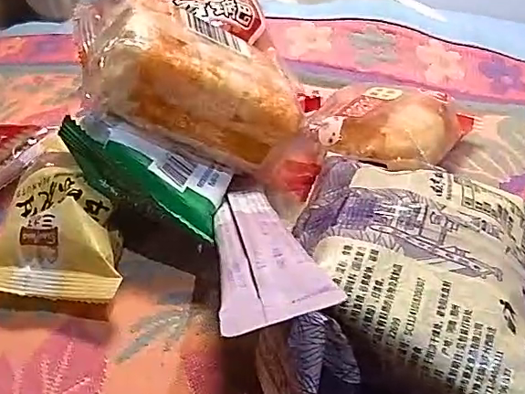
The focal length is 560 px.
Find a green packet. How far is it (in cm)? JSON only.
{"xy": [159, 170], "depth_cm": 18.8}
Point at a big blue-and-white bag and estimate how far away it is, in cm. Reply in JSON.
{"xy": [454, 291], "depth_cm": 12.7}
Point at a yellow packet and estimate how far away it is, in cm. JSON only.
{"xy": [42, 236], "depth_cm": 18.7}
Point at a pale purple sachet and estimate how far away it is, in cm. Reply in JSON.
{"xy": [268, 263], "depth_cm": 12.8}
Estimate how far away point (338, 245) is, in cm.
13.6
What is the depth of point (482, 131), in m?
0.236
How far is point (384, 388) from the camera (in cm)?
13.3
